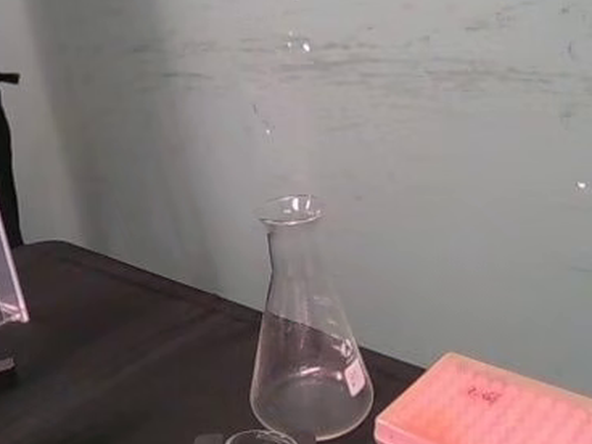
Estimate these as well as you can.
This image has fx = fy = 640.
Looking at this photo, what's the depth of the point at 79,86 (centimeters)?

117.0 centimeters.

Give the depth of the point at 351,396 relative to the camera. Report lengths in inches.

16.6 inches.

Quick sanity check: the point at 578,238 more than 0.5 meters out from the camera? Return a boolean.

True

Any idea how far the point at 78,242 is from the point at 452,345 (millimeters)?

923 millimeters.

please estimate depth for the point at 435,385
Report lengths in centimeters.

38.1 centimeters.

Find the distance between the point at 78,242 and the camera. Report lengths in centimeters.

141.2 centimeters.

